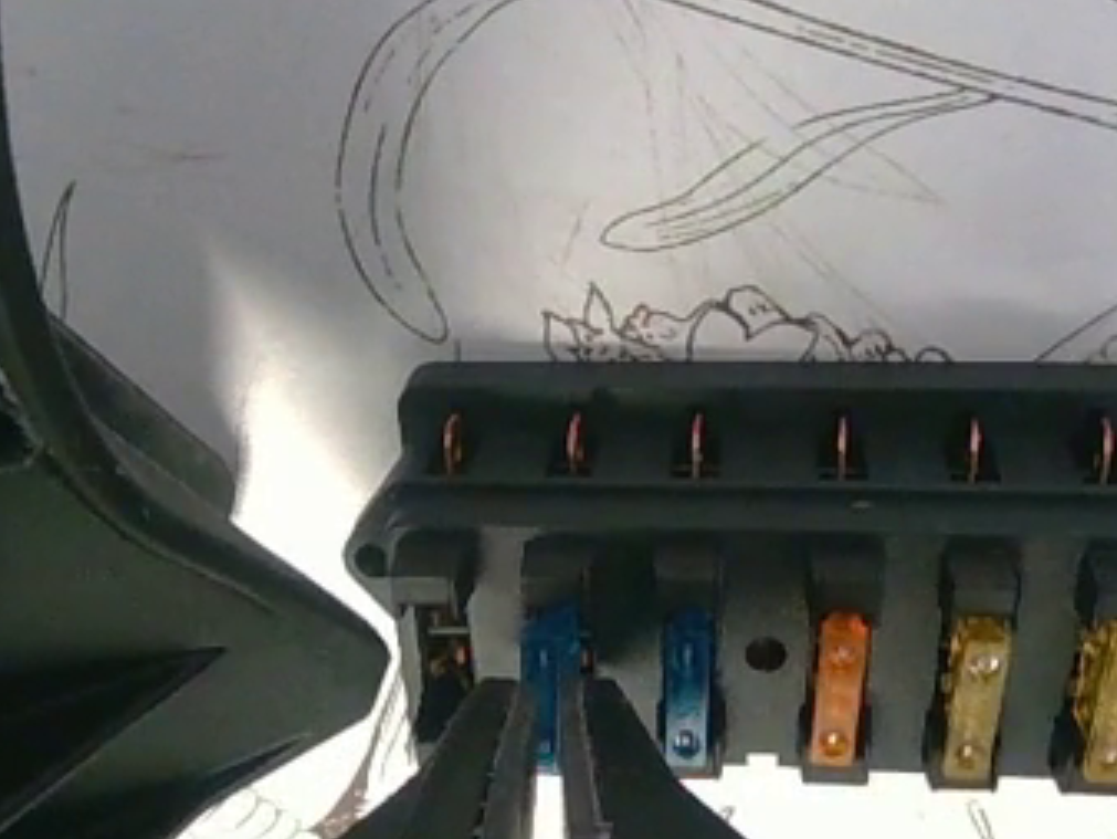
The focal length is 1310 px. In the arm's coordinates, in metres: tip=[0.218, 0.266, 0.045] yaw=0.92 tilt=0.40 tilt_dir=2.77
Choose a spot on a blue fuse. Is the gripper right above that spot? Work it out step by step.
Blue fuse: at (691, 631)
Spot straight below the gripper: (519, 686)
Gap right in the picture ≈ 0.020 m
Gap up in the picture ≈ 0.007 m
Picture right, in the arm's axes = (cos(yaw), sin(yaw)) = (cos(0.92), sin(0.92)) = (0.606, 0.796)
Picture up, in the arm's axes = (-sin(yaw), cos(yaw)) = (-0.796, 0.606)
Move = gap right × picture right + gap up × picture up = 0.020 × (0.606, 0.796) + 0.007 × (-0.796, 0.606) = (0.007, 0.020) m
New position = tip + move = (0.218, 0.266) + (0.007, 0.020) = (0.225, 0.286) m
Length of the move = √(0.007² + 0.020²) = 0.021 m
Lined up (within 0.02 m)? 0.021 ≥ 0.02, so no
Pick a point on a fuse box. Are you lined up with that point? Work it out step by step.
Fuse box: at (853, 572)
Spot straight below the gripper: (519, 686)
Gap right in the picture ≈ 0.038 m
Gap up in the picture ≈ 0.015 m
Picture right, in the arm's axes = (cos(yaw), sin(yaw)) = (cos(0.92), sin(0.92)) = (0.606, 0.796)
Picture up, in the arm's axes = (-sin(yaw), cos(yaw)) = (-0.796, 0.606)
Move = gap right × picture right + gap up × picture up = 0.038 × (0.606, 0.796) + 0.015 × (-0.796, 0.606) = (0.011, 0.039) m
New position = tip + move = (0.218, 0.266) + (0.011, 0.039) = (0.229, 0.305) m
Length of the move = √(0.011² + 0.039²) = 0.041 m
Lined up (within 0.02 m)? 0.041 ≥ 0.02, so no
